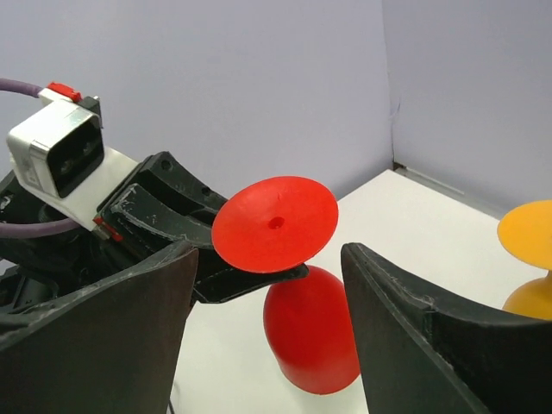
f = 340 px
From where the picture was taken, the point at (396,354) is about nine centimetres away.
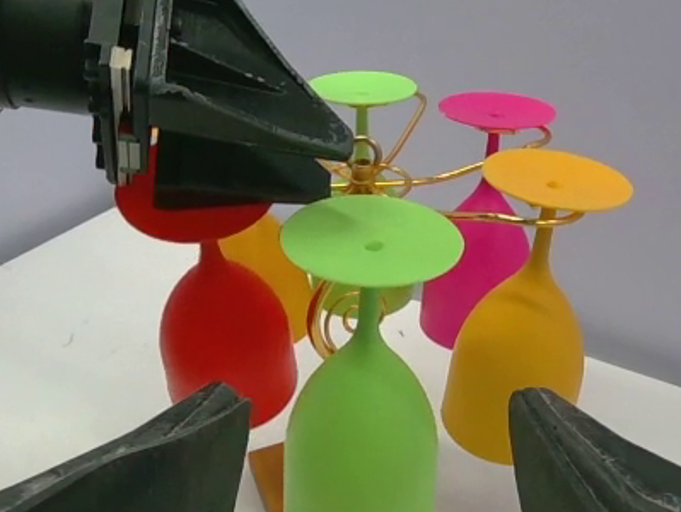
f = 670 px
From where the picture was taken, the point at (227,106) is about twenty-six centimetres away.
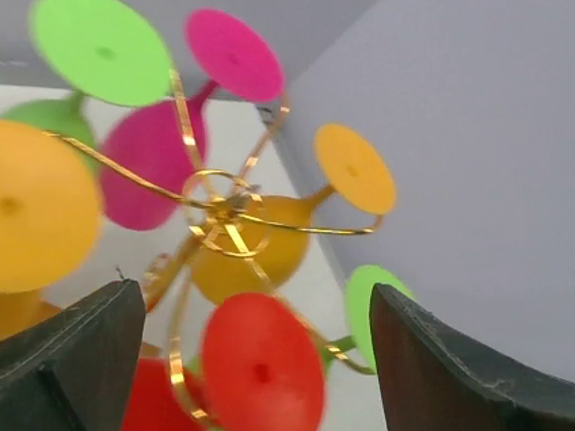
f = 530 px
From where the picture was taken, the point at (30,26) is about sixty-one centimetres away.
